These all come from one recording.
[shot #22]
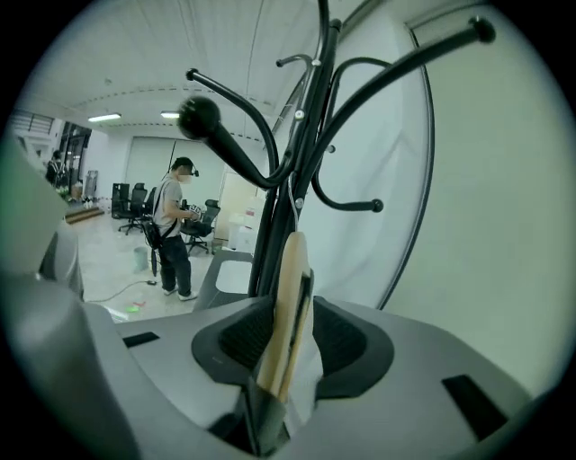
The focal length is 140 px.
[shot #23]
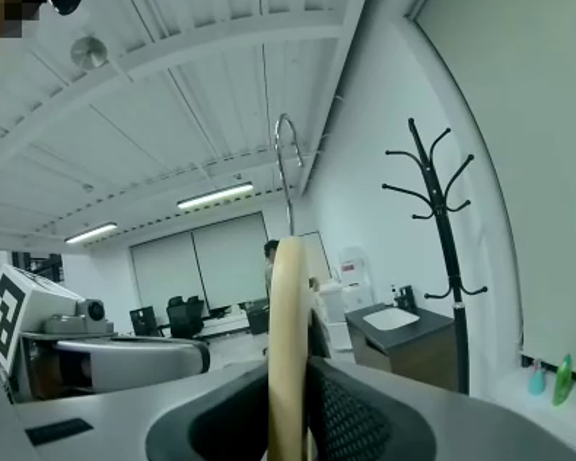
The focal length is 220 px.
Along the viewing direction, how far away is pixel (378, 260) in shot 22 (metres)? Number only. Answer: 0.334
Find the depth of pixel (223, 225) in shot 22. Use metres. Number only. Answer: 3.739
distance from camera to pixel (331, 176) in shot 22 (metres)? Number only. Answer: 0.537
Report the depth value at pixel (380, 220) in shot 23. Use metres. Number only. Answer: 1.879
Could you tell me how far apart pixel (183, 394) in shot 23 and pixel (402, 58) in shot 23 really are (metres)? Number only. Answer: 1.619
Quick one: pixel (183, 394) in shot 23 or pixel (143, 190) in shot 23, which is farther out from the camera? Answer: pixel (143, 190) in shot 23
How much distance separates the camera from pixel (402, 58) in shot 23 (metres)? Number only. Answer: 1.042
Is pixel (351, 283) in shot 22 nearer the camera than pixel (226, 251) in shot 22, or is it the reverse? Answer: pixel (351, 283) in shot 22
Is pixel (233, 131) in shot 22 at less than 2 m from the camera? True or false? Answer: false
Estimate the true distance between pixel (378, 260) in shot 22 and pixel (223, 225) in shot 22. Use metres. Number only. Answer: 4.041
